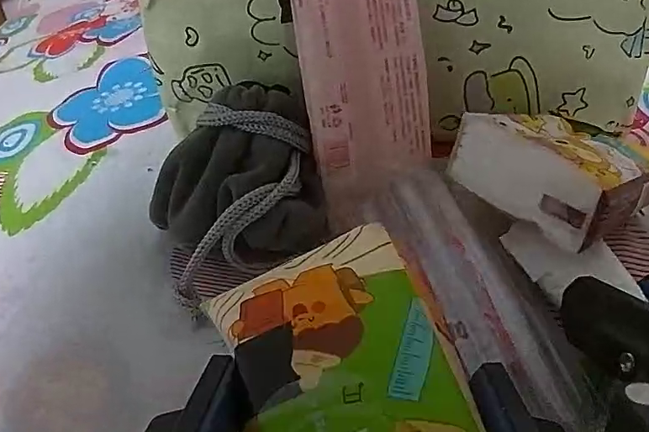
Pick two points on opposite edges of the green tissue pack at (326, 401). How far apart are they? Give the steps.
True span ≈ 4.7 cm
Edge pixels: (243, 429), (457, 359)
Apparent span = sqrt((457 - 243)^2 + (429 - 359)^2) = 225 px
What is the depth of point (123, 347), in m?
0.15
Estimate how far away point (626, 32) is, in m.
0.17
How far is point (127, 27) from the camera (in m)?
0.33
